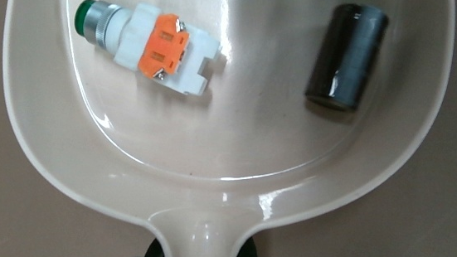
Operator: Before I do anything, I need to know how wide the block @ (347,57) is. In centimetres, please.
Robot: 3.1 centimetres
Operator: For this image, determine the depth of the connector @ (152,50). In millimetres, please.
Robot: 181 millimetres
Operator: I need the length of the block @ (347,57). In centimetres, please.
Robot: 5.8 centimetres
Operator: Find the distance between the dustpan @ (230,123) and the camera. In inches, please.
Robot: 7.9 inches
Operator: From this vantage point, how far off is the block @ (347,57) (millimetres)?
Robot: 175 millimetres
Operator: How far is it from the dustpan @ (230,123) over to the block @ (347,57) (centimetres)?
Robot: 7.6 centimetres
